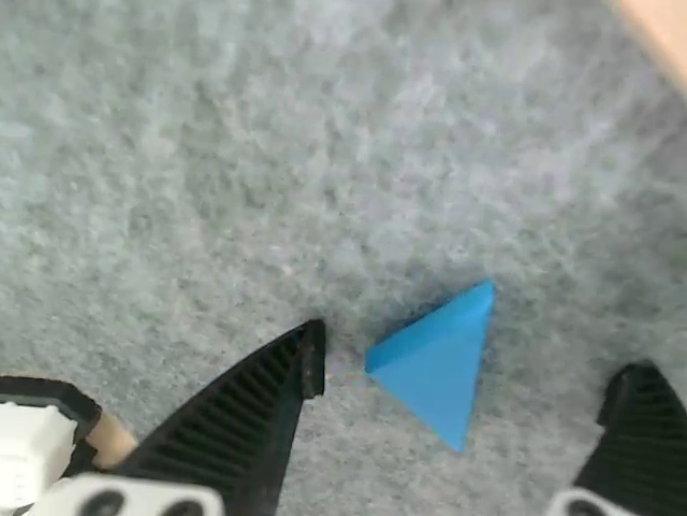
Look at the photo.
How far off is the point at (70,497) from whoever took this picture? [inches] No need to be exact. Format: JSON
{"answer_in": 3}
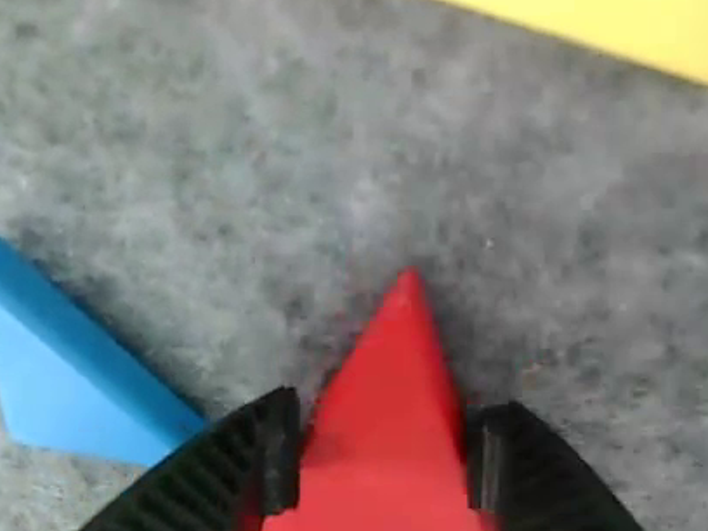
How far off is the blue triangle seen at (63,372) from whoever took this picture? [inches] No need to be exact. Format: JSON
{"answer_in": 5}
